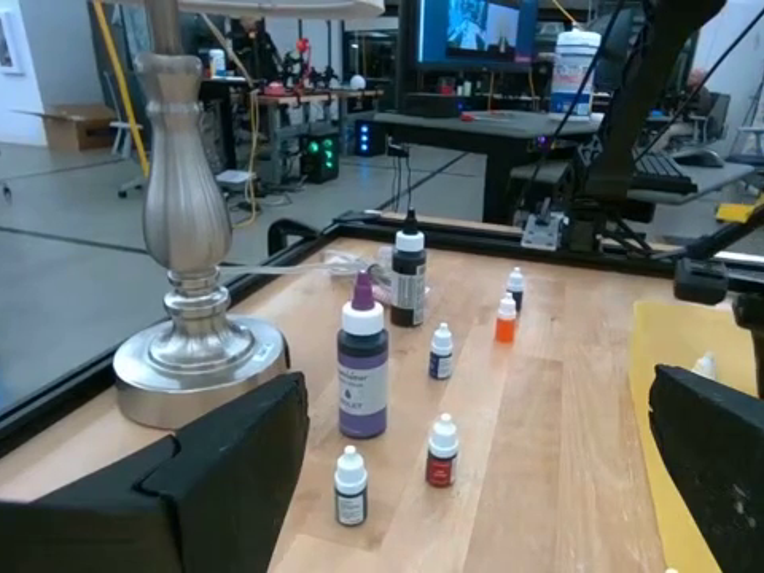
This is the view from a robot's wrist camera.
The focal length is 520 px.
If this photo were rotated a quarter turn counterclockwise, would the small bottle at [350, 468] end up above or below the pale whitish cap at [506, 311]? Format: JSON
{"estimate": "below"}
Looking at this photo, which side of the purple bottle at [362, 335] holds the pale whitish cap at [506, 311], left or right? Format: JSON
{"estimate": "right"}
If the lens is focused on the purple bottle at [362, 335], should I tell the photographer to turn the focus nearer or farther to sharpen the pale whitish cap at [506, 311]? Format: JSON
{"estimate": "farther"}
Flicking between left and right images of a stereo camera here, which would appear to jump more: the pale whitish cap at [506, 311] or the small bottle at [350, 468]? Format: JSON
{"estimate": "the small bottle"}
